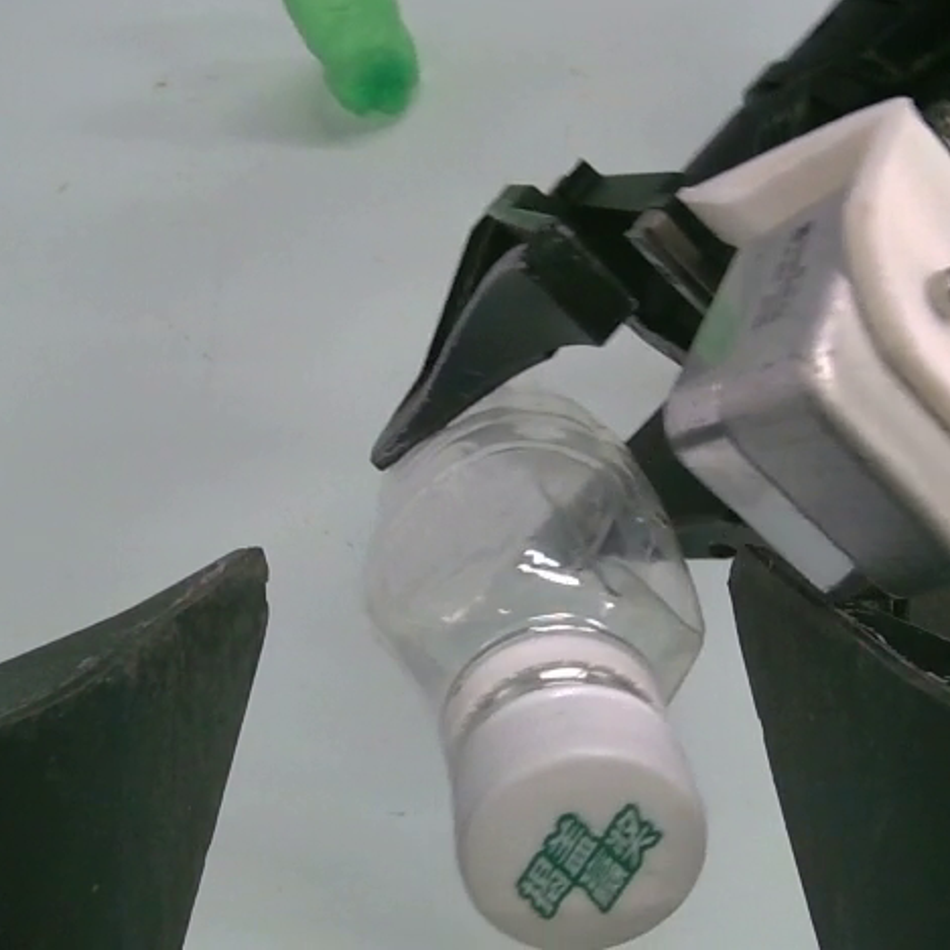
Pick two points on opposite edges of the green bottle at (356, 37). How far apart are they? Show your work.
Physical size: about 5.5 cm
Edges: (314, 53), (401, 21)
Apparent size = sqrt((401 - 314)^2 + (53 - 21)^2) = 93 px
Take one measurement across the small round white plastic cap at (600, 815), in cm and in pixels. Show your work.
Physical size: about 2.7 cm
Edges: (458, 825), (703, 809)
Apparent size = sqrt((703 - 458)^2 + (825 - 809)^2) = 246 px
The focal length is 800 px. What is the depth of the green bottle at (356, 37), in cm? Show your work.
Depth = focal length * physical size / apparent size = 800 * 5.5 / 93 = 47.3 cm
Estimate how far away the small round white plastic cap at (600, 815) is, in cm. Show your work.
Depth = focal length * physical size / apparent size = 800 * 2.7 / 246 = 8.8 cm
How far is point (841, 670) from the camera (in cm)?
10.0
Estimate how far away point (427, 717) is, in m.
0.453
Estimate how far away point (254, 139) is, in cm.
53.0
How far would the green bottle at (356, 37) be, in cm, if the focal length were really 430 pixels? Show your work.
Depth = focal length * physical size / apparent size = 430 * 5.5 / 93 = 25.4 cm
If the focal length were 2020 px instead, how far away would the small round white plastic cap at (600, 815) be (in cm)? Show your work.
Depth = focal length * physical size / apparent size = 2020 * 2.7 / 246 = 22.2 cm
